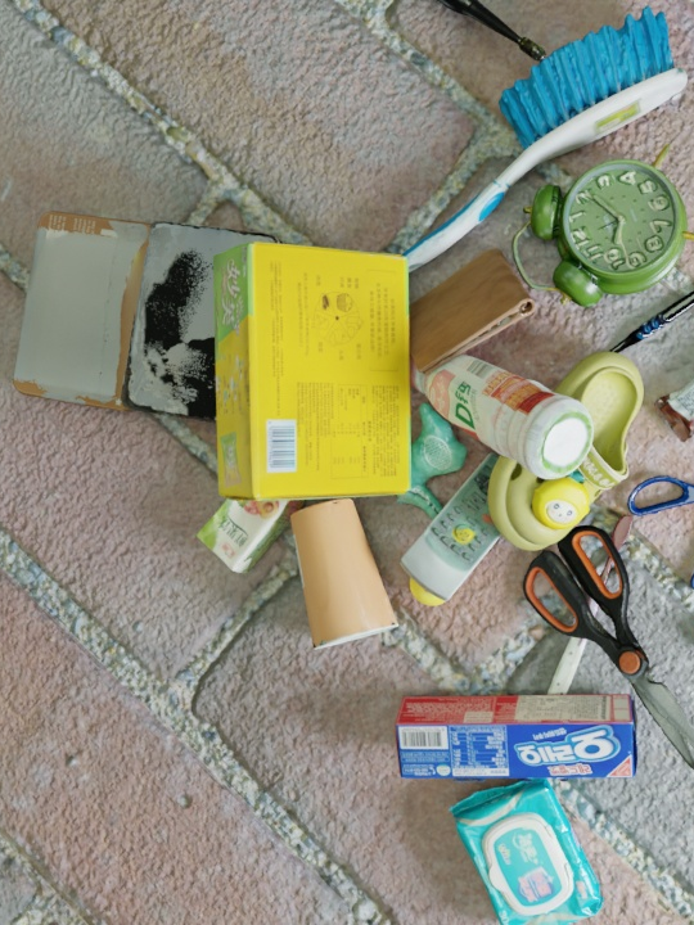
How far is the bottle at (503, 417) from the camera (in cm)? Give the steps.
Edges: (414, 370), (578, 466)
Real size across the view ≈ 16.0 cm
Apparent size = √((578 − 414)² + (466 − 370)²) = 190 px
Focal length ≈ 1180 px
Distance = focal length × real size / apparent size = 1180 × 16.0 / 190 = 99.4 cm
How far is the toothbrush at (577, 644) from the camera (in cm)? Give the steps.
Edges: (629, 521), (556, 693)
Real size across the view ≈ 16.6 cm
Apparent size = √((629 − 556)² + (693 − 521)²) = 187 px
Distance = focal length × real size / apparent size = 1180 × 16.6 / 187 = 104.7 cm
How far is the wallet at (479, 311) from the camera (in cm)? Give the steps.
Edges: (410, 359), (528, 290)
Real size across the view ≈ 12.0 cm
Apparent size = √((528 − 410)² + (359 − 290)²) = 137 px
Distance = focal length × real size / apparent size = 1180 × 12.0 / 137 = 103.4 cm
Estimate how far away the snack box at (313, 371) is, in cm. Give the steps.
Edges: (311, 246), (311, 500)
Real size across the view ≈ 21.7 cm
Apparent size = 500 − 246 = 254 px
Distance = focal length × real size / apparent size = 1180 × 21.7 / 254 = 100.8 cm
